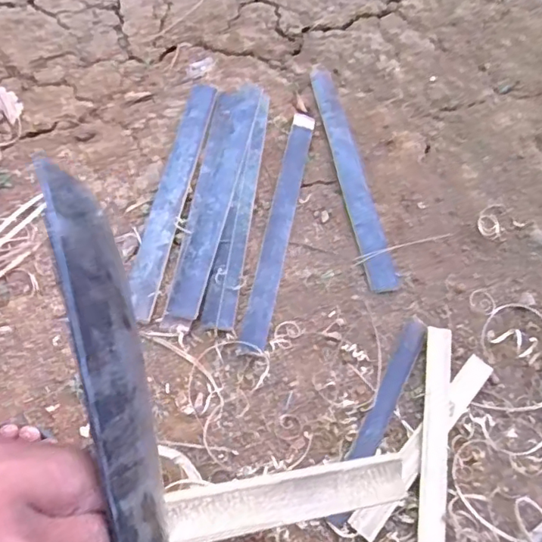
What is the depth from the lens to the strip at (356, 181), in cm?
69.5
